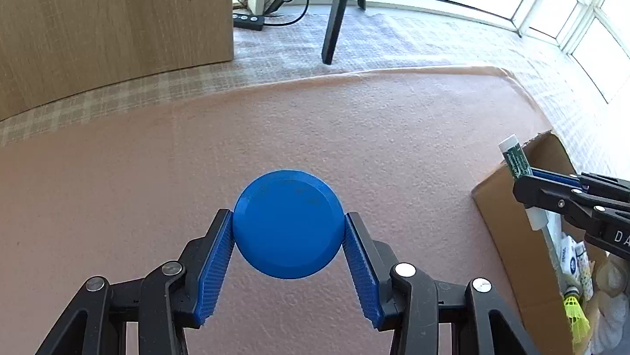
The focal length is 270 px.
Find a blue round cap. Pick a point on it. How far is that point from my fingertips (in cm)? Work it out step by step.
Where the fingertips would meet: pixel (288, 215), depth ~ 13.1 cm
Blue round cap: pixel (288, 217), depth ~ 11.0 cm
Ahead = object depth - fingertip depth = 11.0 - 13.1 = -2.1 cm
Right of the fingertips ~ 0.0 cm
Down from the fingertips ~ -0.5 cm
Distance = sqrt(ahead**2 + right**2 + down**2) = sqrt((-2.1)**2 + 0.0**2 + (-0.5)**2) = 2.2 cm
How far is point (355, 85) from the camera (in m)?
0.278
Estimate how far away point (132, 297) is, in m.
0.064
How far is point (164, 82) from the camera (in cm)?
24.7
